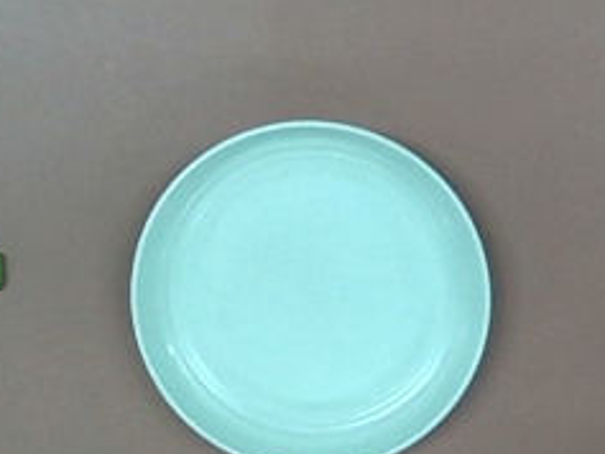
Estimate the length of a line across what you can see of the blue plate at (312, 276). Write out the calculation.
Actual size ≈ 19.8 cm
Opposite edges: (131, 298), (488, 298)
Size in the image = 488 - 131 = 357 px
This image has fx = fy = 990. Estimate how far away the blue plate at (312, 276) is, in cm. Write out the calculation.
Distance = focal length * actual size / size in the image = 990 * 19.8 / 357 = 54.9 cm
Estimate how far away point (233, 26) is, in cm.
54.8
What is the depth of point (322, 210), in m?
0.56
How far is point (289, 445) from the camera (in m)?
0.57
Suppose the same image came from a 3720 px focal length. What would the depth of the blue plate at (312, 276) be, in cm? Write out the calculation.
Distance = focal length * actual size / size in the image = 3720 * 19.8 / 357 = 206.3 cm
